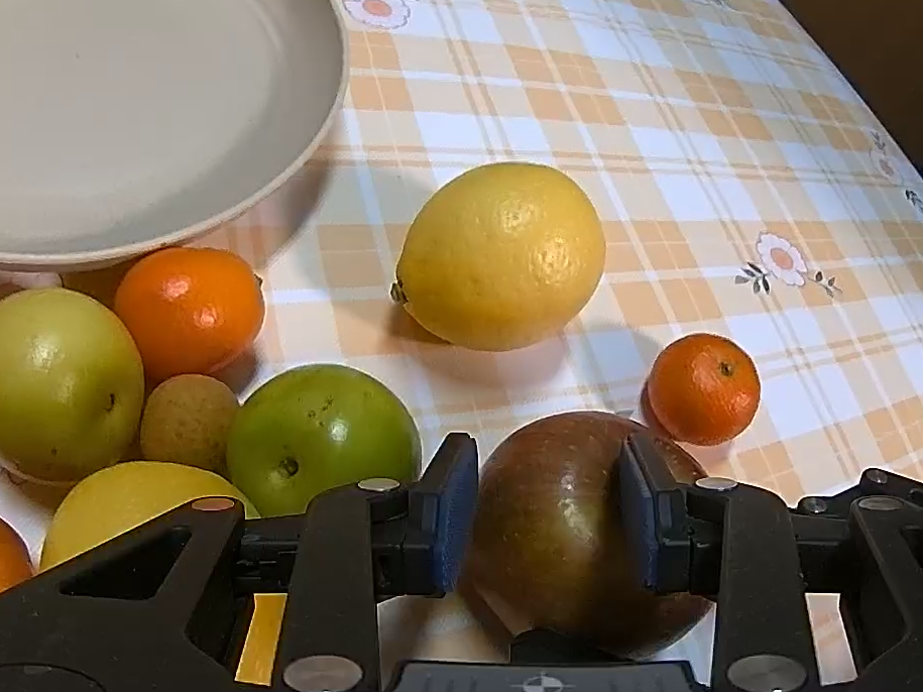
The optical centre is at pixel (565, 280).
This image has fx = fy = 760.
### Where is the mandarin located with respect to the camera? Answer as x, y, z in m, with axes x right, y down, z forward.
(0.052, 0.036, 0.239)

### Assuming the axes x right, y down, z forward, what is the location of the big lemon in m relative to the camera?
(-0.010, -0.006, 0.207)

